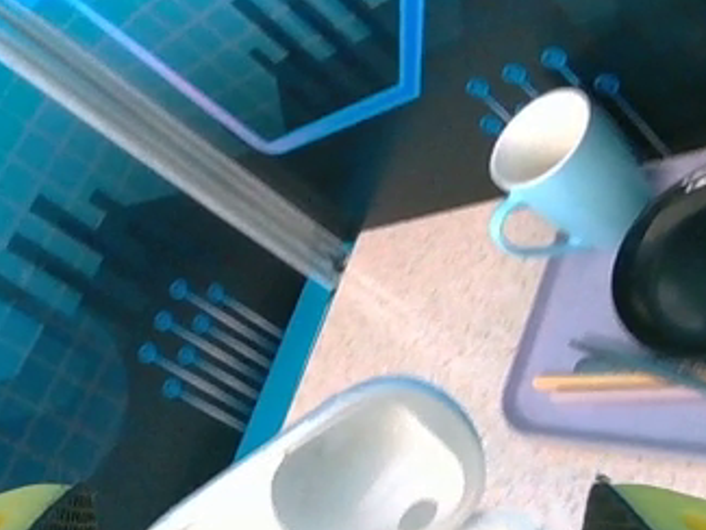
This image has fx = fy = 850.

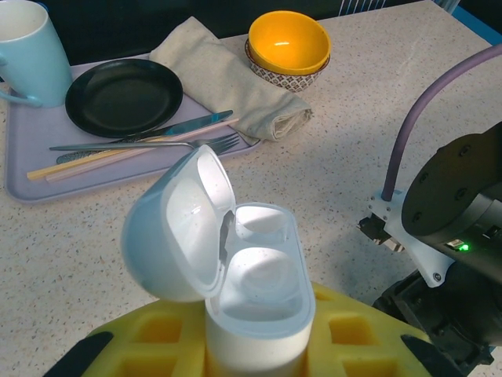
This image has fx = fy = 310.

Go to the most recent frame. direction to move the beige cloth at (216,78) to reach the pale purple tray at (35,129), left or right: left
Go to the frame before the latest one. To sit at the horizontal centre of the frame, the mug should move left.
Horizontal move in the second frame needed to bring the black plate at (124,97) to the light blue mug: left.
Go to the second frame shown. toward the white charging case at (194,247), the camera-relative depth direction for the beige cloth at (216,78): closer
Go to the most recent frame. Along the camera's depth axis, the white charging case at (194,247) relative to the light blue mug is closer.
